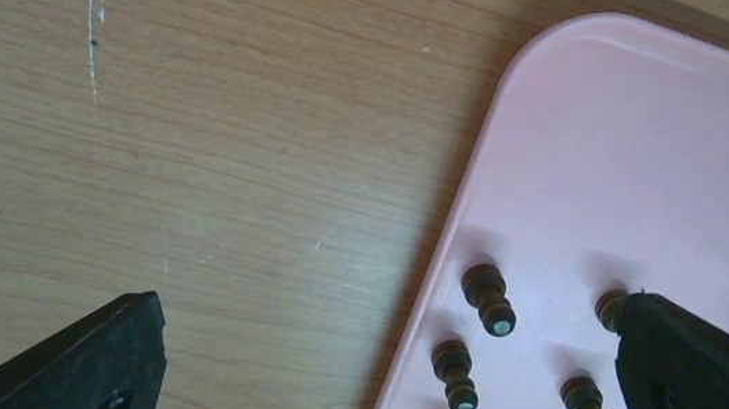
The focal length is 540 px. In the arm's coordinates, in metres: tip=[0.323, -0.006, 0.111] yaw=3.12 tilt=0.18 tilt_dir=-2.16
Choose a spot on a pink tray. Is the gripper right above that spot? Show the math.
Pink tray: pixel (646, 158)
Spot straight below the gripper: (363, 153)
Error right in the image ≈ 0.103 m
Error up in the image ≈ -0.004 m
Image right, in the arm's axes = (cos(yaw), sin(yaw)) = (cos(3.12), sin(3.12)) = (-1.000, 0.022)
Image up, in the arm's axes = (-sin(yaw), cos(yaw)) = (-0.022, -1.000)
Move = error right * image right + error up * image up = 0.103 * (-1.000, 0.022) + (-0.004) * (-0.022, -1.000) = (-0.103, 0.006) m
Target = tip + move = (0.323, -0.006) + (-0.103, 0.006) = (0.220, 0.000) m
Distance to move = sqrt((-0.103)^2 + 0.006^2) = 0.103 m
Lined up (within 0.02 m)? 0.103 >= 0.02, so no
